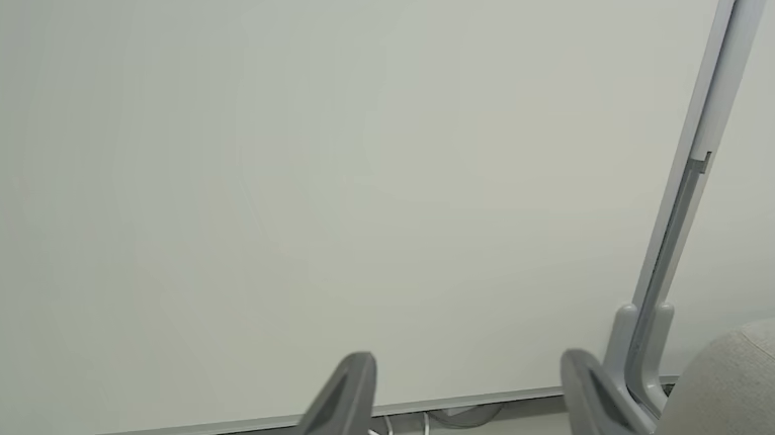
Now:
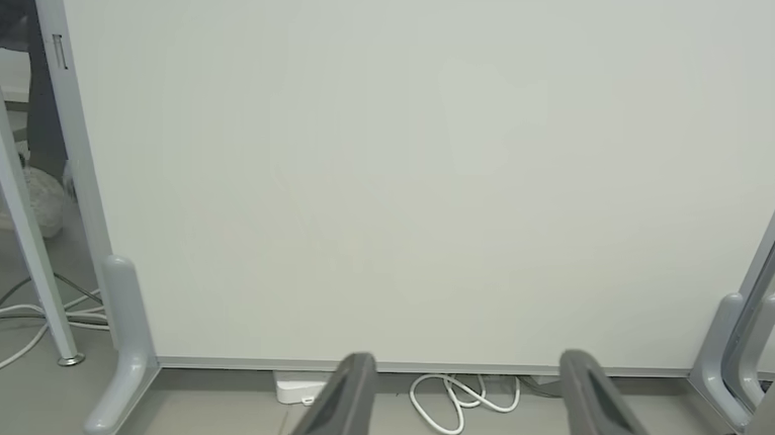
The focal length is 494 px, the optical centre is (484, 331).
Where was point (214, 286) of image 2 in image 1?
[57, 357]
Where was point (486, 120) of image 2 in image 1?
[352, 151]
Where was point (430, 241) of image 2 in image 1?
[307, 282]
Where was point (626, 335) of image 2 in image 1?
[529, 357]
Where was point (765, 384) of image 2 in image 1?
[667, 388]
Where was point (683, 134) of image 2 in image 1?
[559, 153]
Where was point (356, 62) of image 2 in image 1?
[195, 96]
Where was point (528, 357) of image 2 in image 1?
[432, 391]
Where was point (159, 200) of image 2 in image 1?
out of view
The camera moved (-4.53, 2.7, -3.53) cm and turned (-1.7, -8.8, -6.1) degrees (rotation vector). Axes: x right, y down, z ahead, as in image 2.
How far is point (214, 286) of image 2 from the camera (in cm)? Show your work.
In image 1: (57, 357)
Lens distortion: too large to triangulate
Estimated depth ≈ 70.6 cm
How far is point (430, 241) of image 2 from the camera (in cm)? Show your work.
In image 1: (307, 282)
Lens distortion: small
Corrected for the turn = (307, 282) rotated by (1.7, 8.8, 6.1) degrees = (395, 256)
Shift in x = 395 − 430 = -35 px
Pixels from centre = 395 − 484 = -89 px
Depth = (focal length × move right − pixels from centre × move ahead) ÷ shift = (494 × (-4.53) − (-89) × (-3.53)) ÷ (-35) = (-2237.82 − 314.17) ÷ (-35) = -2551.99 ÷ (-35) = 72.9 cm
